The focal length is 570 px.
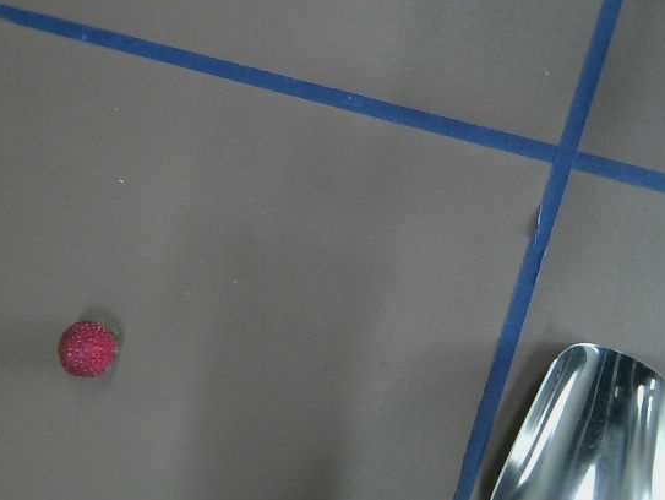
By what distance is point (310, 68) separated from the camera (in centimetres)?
32.3

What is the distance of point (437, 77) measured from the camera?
0.317m

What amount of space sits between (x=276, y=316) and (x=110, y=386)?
0.356 ft

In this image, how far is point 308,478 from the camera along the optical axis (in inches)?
12.66

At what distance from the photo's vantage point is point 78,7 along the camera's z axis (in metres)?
0.336

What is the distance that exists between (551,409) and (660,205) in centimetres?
12.4

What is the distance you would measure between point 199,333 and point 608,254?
23.2 cm

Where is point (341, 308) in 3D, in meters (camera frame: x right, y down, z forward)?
(0.005, 0.033, 0.321)

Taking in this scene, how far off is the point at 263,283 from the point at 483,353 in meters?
0.129

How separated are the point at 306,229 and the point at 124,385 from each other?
0.143 meters

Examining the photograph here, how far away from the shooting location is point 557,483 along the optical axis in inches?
11.55

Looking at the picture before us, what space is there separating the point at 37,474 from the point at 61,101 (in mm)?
226

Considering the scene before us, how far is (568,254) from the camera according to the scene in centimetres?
31.0

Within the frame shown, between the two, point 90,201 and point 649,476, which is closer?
point 649,476

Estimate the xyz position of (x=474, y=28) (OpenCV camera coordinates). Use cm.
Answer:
(7.8, -12.1, 31.6)

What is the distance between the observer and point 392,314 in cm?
31.8

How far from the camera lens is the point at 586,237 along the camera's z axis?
1.015 feet

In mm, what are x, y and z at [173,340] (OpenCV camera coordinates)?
(-93, 53, 329)

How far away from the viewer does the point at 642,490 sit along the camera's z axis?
0.287 meters

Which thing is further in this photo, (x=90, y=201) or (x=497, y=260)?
(x=90, y=201)

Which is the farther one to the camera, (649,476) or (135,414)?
(135,414)
